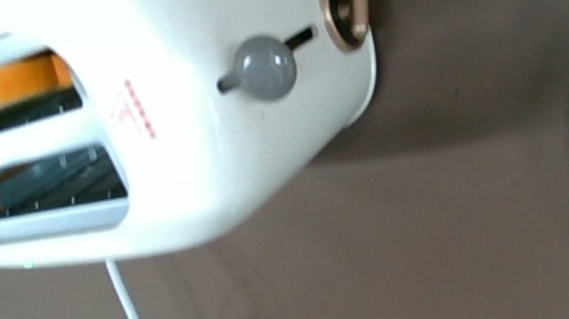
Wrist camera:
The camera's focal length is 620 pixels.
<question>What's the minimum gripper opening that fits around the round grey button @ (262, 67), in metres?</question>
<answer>About 0.023 m.</answer>
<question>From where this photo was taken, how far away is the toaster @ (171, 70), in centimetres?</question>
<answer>That's 21.5 cm.</answer>
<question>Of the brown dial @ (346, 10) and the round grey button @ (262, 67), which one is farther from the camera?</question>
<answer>The brown dial, by depth.</answer>
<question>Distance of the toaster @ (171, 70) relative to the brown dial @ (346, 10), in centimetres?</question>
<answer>Best guess: 11.5 cm.</answer>
